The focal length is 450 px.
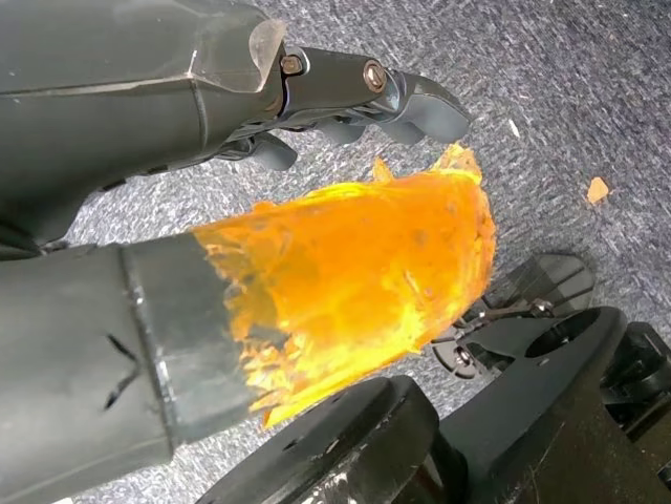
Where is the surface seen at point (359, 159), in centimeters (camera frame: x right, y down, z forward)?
(3.5, -13.5, 65.5)

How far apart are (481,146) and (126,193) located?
2.089 feet

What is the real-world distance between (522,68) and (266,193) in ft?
1.33

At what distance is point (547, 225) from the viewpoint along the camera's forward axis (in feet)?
1.83

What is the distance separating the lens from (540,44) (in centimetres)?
52.8

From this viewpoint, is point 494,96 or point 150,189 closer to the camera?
point 494,96

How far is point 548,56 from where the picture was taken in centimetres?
52.7

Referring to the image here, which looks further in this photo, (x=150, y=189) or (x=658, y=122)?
(x=150, y=189)

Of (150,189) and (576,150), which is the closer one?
(576,150)

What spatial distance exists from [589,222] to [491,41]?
253 millimetres

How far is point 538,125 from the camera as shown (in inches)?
21.45

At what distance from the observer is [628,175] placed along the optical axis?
514 mm

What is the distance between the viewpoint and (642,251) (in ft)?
1.71

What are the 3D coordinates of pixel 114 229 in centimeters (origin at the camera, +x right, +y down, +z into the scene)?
(-41.7, -4.3, 86.5)

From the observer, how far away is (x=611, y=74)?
50.3 centimetres

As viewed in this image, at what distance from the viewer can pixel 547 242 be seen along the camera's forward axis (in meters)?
0.56

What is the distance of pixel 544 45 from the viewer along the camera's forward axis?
0.53 metres

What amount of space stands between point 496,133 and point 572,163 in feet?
0.32

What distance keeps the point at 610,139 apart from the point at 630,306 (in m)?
0.20

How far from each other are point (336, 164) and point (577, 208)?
1.083 ft

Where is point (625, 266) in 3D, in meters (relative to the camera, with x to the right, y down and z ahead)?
(0.348, 0.017, 0.529)
